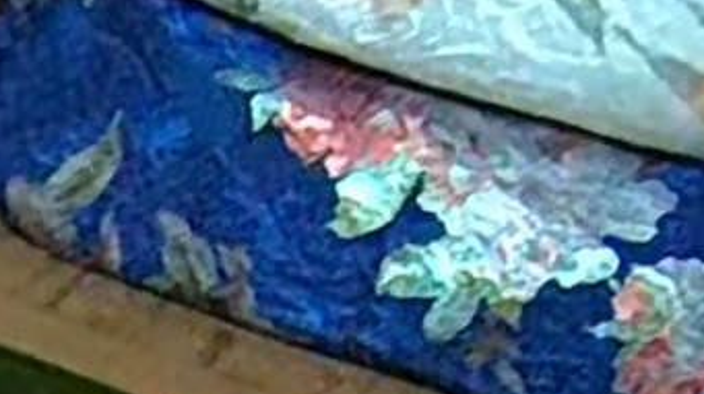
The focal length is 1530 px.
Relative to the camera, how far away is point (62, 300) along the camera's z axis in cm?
49.9

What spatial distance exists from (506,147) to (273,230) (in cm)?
7.4

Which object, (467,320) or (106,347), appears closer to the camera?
(467,320)

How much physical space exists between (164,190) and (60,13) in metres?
0.07

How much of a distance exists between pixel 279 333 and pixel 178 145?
0.218 ft

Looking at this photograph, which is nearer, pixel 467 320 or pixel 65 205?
pixel 467 320

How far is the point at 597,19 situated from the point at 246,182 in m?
0.12

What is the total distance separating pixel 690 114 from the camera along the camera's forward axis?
41.8 centimetres

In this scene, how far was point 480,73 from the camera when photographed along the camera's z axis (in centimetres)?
43.5

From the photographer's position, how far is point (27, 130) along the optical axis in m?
0.49

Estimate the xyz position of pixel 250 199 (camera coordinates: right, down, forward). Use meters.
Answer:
(-0.030, 0.001, 0.462)

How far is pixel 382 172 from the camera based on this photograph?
0.45 m

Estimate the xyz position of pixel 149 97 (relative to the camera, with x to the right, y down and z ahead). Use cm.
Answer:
(-6.2, -3.0, 47.5)

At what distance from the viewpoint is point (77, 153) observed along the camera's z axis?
48.2 centimetres

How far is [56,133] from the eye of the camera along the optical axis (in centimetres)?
48.5

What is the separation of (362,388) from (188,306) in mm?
65

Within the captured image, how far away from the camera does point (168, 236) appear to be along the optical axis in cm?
47.6

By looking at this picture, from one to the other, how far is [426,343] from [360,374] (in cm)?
3.1

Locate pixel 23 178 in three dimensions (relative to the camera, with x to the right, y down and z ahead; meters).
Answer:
(-0.103, -0.006, 0.491)

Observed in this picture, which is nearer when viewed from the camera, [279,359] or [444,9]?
[444,9]

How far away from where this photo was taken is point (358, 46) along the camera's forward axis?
0.45 m
